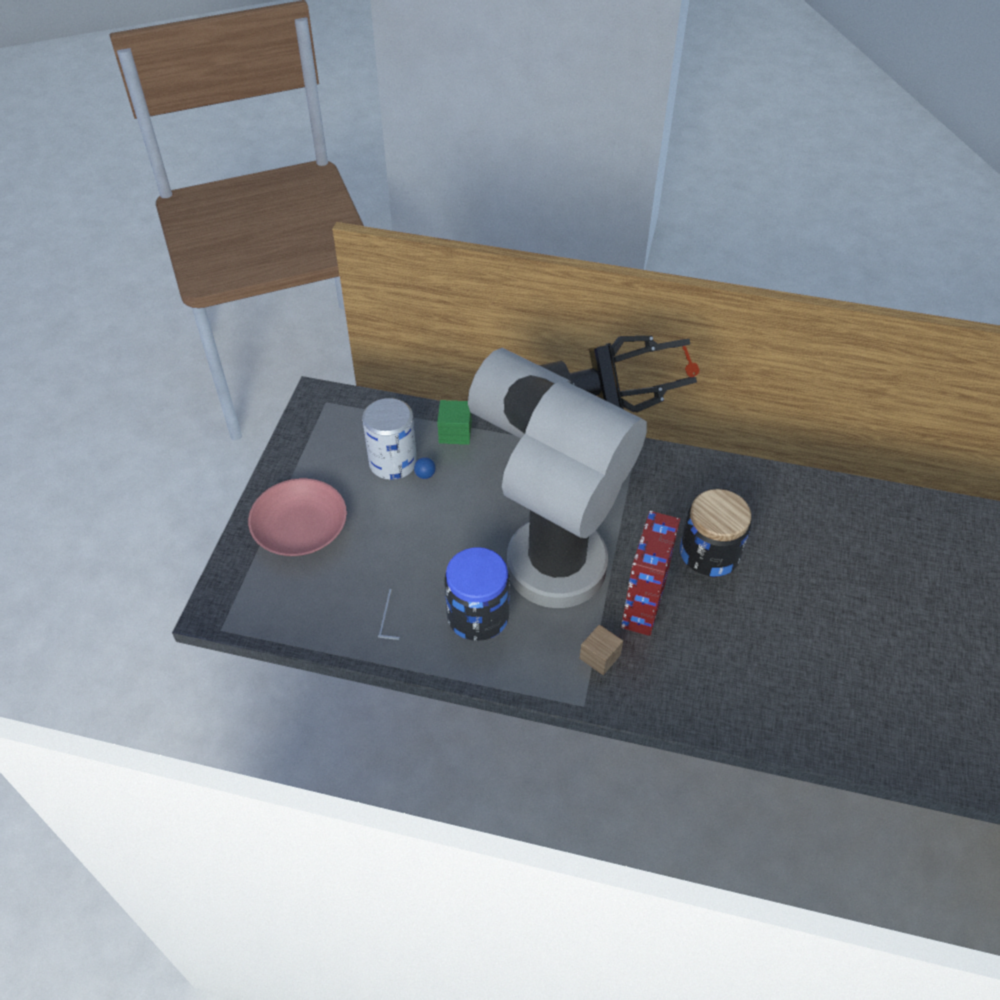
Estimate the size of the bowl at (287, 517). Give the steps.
True span ≈ 14.0 cm
Opposite edges: (249, 517), (345, 517)
Span in pixels = 345 − 249 = 96 px
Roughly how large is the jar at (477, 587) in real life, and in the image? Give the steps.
True span ≈ 12.7 cm
Opposite edges: (477, 548), (477, 640)
Span in pixels = 640 − 548 = 92 px
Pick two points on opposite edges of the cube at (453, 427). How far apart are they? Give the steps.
True span ≈ 6.7 cm
Opposite edges: (453, 443), (455, 401)
Span in pixels = √((455 − 453)² + (443 − 401)²) = 42 px
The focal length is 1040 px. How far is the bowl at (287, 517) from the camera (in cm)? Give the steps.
Depth = focal length × true span ÷ span in pixels = 1040 × 14.0 ÷ 96 = 151.7 cm
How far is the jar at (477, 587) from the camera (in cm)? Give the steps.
Depth = focal length × true span ÷ span in pixels = 1040 × 12.7 ÷ 92 = 143.6 cm
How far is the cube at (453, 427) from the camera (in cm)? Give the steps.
Depth = focal length × true span ÷ span in pixels = 1040 × 6.7 ÷ 42 = 165.9 cm
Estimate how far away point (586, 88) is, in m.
2.558
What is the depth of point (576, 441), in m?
1.291
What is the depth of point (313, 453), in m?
1.636
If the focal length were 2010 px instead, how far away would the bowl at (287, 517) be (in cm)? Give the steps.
Depth = focal length × true span ÷ span in pixels = 2010 × 14.0 ÷ 96 = 293.1 cm
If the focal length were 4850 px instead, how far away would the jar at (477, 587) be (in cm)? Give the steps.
Depth = focal length × true span ÷ span in pixels = 4850 × 12.7 ÷ 92 = 669.5 cm
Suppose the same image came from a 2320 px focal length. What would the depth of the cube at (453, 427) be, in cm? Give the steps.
Depth = focal length × true span ÷ span in pixels = 2320 × 6.7 ÷ 42 = 370.1 cm
